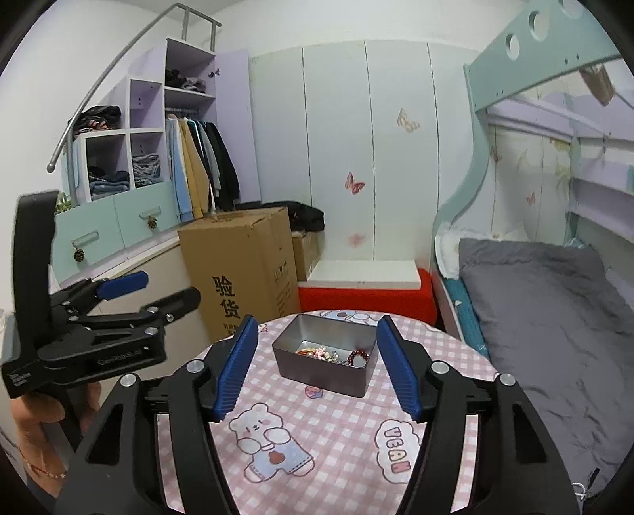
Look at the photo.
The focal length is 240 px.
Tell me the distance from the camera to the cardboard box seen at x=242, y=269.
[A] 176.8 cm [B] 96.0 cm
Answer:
[B]
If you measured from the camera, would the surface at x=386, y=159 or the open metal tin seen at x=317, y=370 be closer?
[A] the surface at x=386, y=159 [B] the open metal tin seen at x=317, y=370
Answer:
[B]
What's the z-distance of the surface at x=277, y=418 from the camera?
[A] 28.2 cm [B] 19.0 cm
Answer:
[A]
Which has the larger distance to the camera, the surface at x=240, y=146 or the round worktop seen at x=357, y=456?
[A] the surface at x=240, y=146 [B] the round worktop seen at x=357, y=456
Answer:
[A]
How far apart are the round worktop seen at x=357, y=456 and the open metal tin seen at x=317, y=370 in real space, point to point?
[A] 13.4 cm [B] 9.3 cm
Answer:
[A]
